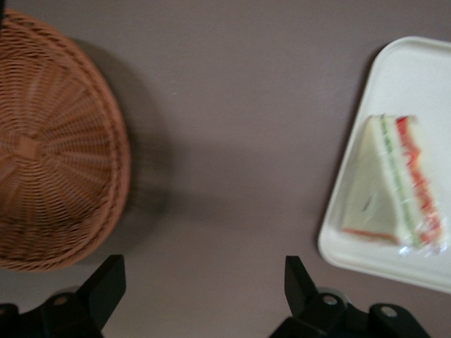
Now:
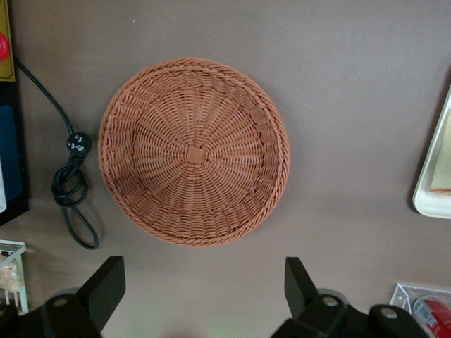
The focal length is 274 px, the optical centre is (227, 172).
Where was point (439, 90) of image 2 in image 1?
[352, 92]
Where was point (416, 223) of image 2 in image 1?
[326, 274]
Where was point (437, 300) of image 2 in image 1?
out of view
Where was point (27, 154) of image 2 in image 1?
out of view
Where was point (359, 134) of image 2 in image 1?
[247, 141]
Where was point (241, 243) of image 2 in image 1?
hidden
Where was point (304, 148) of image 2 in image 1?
[175, 154]
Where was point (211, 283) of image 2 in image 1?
hidden
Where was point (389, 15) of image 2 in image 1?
out of view
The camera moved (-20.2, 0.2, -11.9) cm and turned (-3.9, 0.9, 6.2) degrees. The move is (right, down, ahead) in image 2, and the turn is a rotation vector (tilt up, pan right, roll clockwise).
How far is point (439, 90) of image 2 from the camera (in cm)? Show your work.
Match in image 1: (352, 92)
Lens distortion: small
Without the rotation = (352, 92) rotated by (3.9, -0.9, -6.2) degrees = (339, 59)
Parallax in x = 339 - 439 = -100 px
Pixels from centre = 339 - 227 = 112 px
Depth = (focal length * move right - pixels from centre * move ahead) / parallax = (274 * (-20.2) - 112 * (-11.9)) / (-100) = (-5534.8 - (-1332.8)) / (-100) = -4202 / (-100) = 42.0 cm
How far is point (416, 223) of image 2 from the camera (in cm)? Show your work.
Match in image 1: (326, 274)
Lens distortion: small
Without the rotation = (326, 274) rotated by (3.9, -0.9, -6.2) degrees = (328, 242)
Parallax in x = 328 - 416 = -88 px
Pixels from centre = 328 - 227 = 101 px
Depth = (focal length * move right - pixels from centre * move ahead) / parallax = (274 * (-20.2) - 101 * (-11.9)) / (-88) = (-5534.8 - (-1201.9)) / (-88) = -4332.9 / (-88) = 49.2 cm
